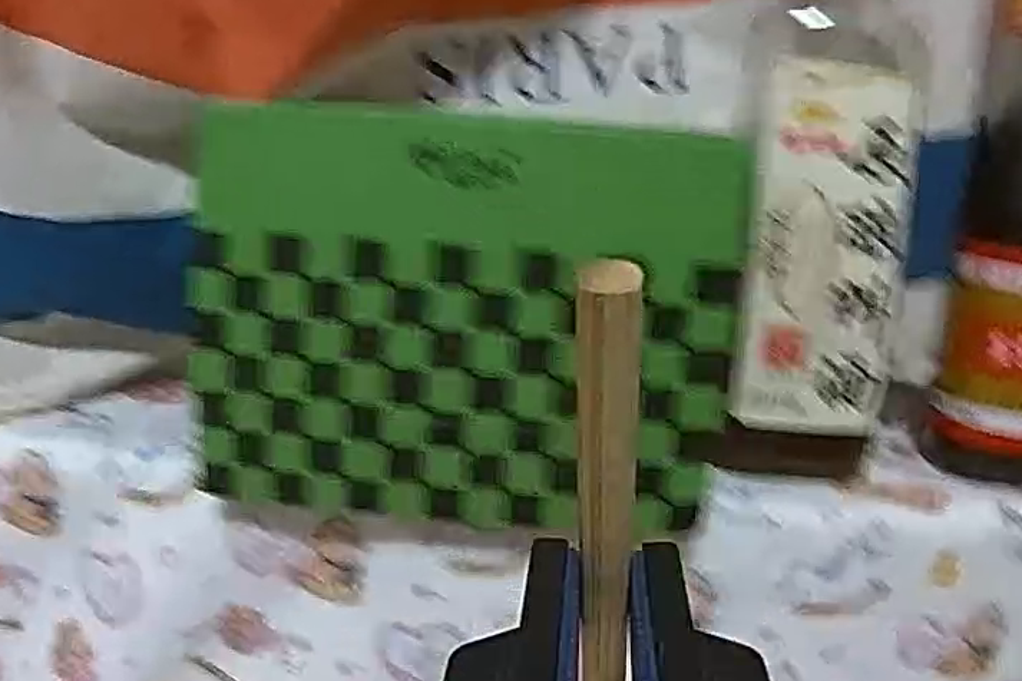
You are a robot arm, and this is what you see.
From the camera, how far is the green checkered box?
26.9cm
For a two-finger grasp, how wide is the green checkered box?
17.7cm
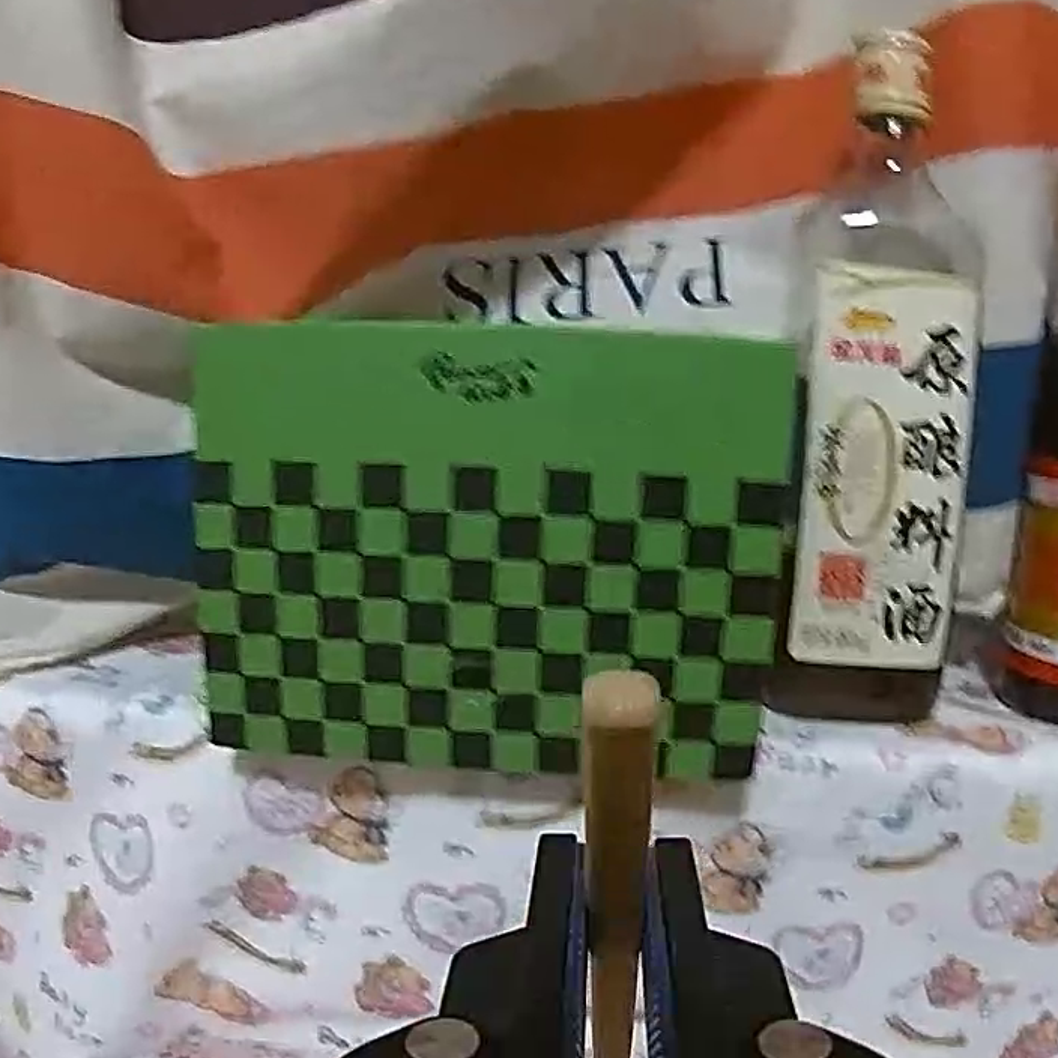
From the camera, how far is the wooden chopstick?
10.0cm
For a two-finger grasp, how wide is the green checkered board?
17.5cm
